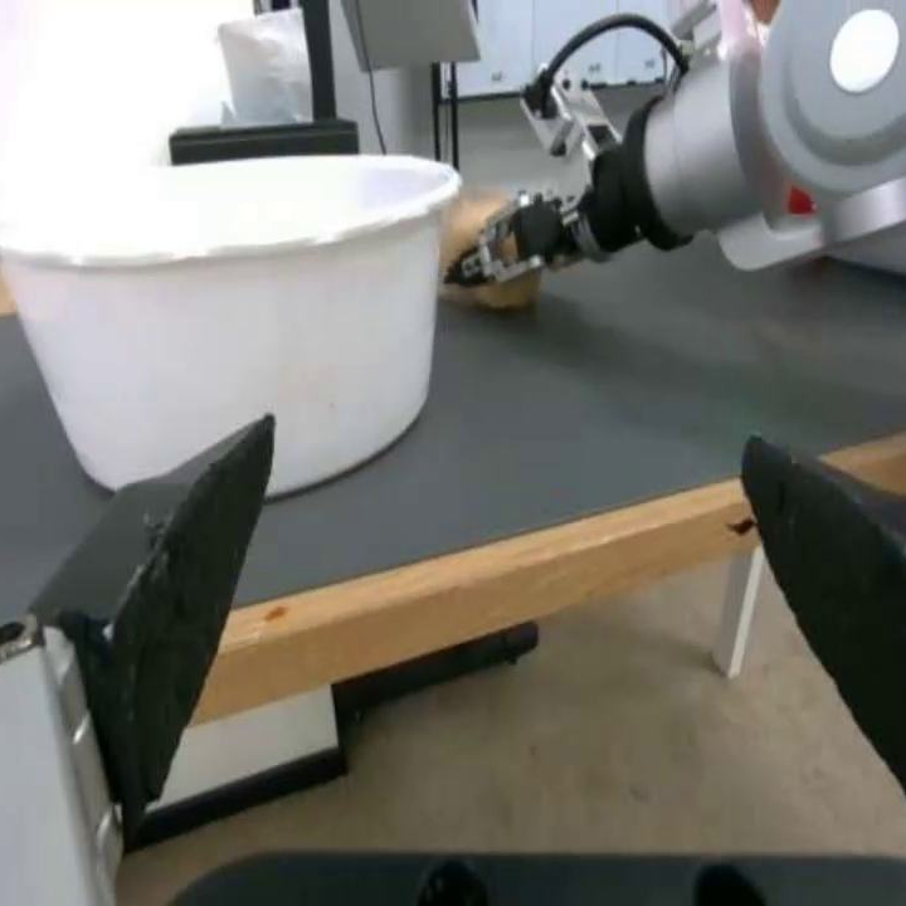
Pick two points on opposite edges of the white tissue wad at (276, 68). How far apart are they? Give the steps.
Actual span ≈ 8.9 cm
Opposite edges: (227, 75), (308, 64)
Span in the image = √((308 − 227)² + (75 − 64)²) = 82 px
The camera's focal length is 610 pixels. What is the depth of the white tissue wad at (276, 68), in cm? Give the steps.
Depth = focal length × actual span ÷ span in the image = 610 × 8.9 ÷ 82 = 66.2 cm
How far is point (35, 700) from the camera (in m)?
0.070
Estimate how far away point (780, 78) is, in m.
0.284
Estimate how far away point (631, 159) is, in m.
0.365
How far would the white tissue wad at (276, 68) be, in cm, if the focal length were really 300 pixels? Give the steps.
Depth = focal length × actual span ÷ span in the image = 300 × 8.9 ÷ 82 = 32.6 cm
